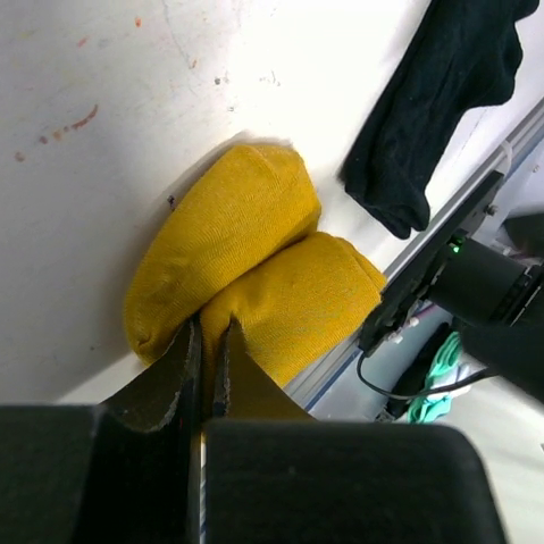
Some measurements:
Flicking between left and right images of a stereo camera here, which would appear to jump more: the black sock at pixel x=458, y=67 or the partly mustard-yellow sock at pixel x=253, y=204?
The partly mustard-yellow sock.
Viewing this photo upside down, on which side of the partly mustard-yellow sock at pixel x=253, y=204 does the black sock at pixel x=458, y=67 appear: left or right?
Left.
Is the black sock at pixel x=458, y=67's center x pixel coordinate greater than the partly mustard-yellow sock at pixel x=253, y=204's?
Yes.
